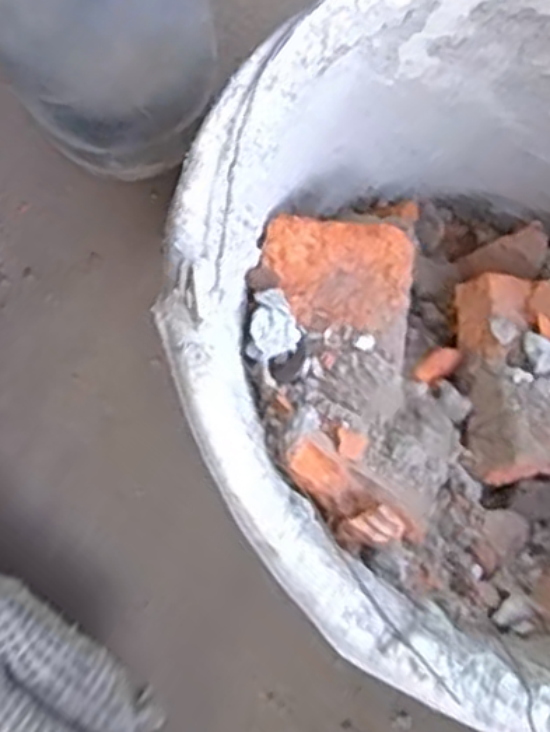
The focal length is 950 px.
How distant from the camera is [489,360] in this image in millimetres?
349

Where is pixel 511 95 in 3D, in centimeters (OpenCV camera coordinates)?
(9.9, -11.3, 38.2)

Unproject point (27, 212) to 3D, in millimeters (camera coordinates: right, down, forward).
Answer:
(-129, -80, 483)

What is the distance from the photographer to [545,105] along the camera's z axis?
1.257 ft

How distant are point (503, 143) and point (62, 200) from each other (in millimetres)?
225

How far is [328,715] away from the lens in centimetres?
42.4

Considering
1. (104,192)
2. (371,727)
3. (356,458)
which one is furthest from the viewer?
(104,192)

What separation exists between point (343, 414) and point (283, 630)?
0.144m

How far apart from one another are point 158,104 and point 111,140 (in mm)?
28

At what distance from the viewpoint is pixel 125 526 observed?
0.440 metres

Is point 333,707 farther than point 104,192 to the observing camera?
No

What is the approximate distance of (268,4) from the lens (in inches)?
19.76

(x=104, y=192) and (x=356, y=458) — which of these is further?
(x=104, y=192)

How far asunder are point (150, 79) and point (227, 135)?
13.9 centimetres

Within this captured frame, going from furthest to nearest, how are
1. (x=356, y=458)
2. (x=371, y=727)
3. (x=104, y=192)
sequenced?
(x=104, y=192), (x=371, y=727), (x=356, y=458)

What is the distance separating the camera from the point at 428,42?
13.88 inches

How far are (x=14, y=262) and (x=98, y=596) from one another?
0.165 m

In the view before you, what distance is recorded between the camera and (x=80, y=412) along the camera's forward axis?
455mm

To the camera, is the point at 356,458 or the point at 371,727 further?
the point at 371,727

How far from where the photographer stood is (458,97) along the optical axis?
386mm

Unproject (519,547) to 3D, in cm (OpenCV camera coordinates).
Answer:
(8.4, 6.0, 34.6)

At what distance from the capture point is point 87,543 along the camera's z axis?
43.8 cm

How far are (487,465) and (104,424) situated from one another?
0.189m
